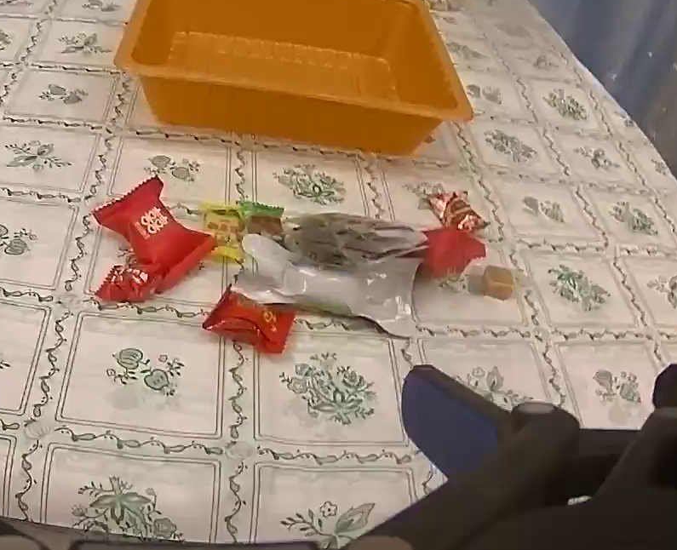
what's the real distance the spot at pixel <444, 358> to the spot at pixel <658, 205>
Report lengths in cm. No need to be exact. ~33 cm
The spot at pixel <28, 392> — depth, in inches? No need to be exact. ~12 in
